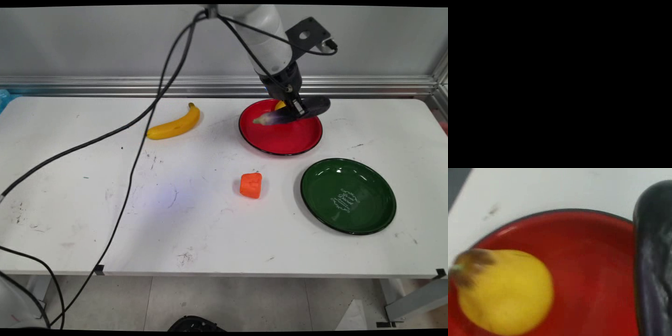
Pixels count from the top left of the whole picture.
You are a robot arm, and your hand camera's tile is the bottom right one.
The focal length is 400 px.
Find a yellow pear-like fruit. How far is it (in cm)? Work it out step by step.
Location: (503, 292)
Endpoints: (456, 291), (553, 294)
Size in pixels = sqrt((553 - 456)^2 + (294 - 291)^2) = 97 px
Physical size ≈ 7.7 cm
Depth = focal length * physical size / size in pixels = 400 * 7.7 / 97 = 31.8 cm
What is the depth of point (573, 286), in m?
0.364
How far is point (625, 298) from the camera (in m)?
0.357
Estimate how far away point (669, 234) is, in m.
0.153
